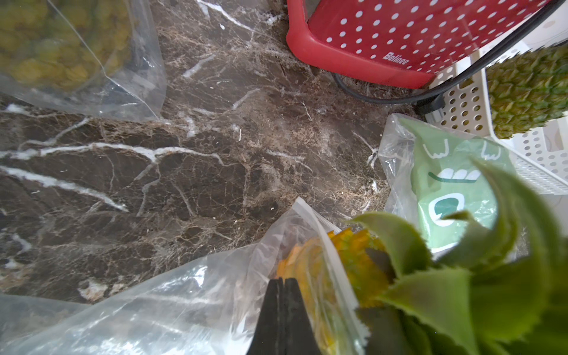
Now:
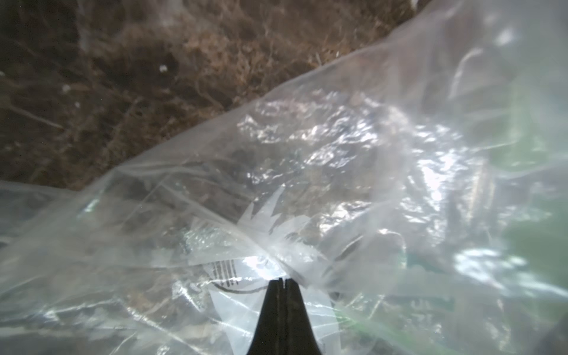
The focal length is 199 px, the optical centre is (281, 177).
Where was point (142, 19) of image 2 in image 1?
[265, 189]
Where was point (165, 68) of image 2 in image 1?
[273, 208]
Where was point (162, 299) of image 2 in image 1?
hidden
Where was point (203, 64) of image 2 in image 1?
[287, 205]
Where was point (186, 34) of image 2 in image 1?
[281, 193]
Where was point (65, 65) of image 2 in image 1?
[236, 211]
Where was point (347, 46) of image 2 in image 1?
[346, 188]
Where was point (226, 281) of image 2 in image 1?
hidden
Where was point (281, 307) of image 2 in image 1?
on the gripper
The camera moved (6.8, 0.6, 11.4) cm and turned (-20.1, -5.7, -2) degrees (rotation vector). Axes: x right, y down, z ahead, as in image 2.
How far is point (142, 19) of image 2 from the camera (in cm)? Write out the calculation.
Same point in image 1: (265, 189)
Lens distortion: small, but non-square pixels can throw off triangulation
Estimated depth ≈ 9.0 cm
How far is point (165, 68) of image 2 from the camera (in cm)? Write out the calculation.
Same point in image 1: (273, 208)
Lens distortion: small, but non-square pixels can throw off triangulation
Estimated depth ≈ 9.6 cm
